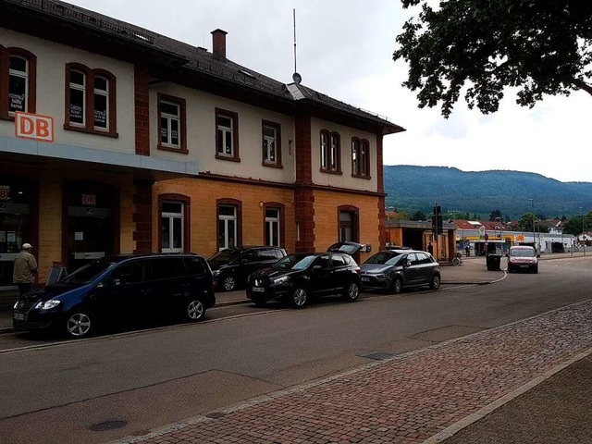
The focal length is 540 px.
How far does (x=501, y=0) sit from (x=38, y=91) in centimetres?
1292

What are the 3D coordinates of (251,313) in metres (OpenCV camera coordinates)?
(-1.19, 2.41, 14.26)

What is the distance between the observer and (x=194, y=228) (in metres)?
21.4

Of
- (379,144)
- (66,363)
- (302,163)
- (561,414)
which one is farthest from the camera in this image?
(379,144)

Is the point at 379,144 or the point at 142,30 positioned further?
the point at 379,144

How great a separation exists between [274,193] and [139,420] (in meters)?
19.9

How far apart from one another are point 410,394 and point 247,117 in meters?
19.5

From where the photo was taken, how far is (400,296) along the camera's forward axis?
19.0 m

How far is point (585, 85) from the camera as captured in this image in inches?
630

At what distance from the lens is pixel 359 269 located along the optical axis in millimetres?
17594

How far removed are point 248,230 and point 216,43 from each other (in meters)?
11.5

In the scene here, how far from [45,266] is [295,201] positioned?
41.4 ft

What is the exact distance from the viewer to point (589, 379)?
6.49 metres

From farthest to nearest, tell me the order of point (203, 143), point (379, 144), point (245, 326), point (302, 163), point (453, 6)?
point (379, 144)
point (302, 163)
point (203, 143)
point (453, 6)
point (245, 326)

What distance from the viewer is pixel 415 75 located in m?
17.0

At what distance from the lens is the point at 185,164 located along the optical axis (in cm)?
1752

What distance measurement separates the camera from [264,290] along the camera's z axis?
15.0m

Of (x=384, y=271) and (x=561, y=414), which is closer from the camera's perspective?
(x=561, y=414)

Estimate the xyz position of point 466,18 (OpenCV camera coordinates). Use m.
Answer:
(4.66, -5.57, 14.70)

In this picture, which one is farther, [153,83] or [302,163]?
[302,163]

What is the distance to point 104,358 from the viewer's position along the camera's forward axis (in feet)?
28.3

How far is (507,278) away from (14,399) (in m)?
26.0

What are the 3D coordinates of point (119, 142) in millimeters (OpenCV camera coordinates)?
(-5872, -2636, 17953)
